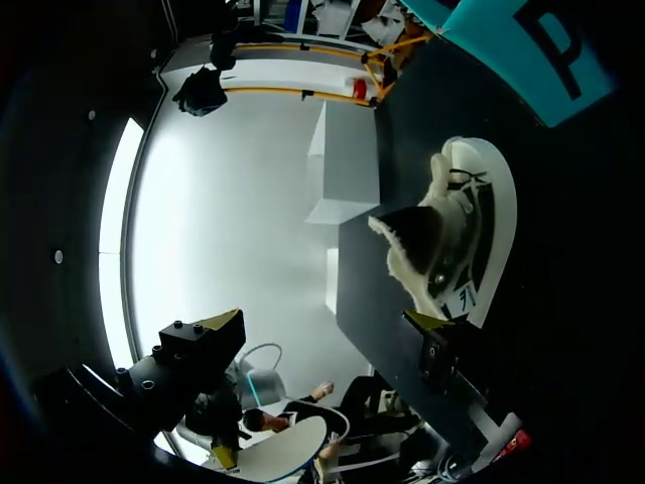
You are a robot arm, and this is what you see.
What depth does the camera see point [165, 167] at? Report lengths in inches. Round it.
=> 59
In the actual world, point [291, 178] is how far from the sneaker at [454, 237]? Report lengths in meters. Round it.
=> 1.63
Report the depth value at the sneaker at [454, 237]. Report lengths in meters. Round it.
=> 0.16
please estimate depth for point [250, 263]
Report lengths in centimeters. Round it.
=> 157
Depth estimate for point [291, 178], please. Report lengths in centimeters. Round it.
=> 167
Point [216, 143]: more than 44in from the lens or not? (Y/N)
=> Y
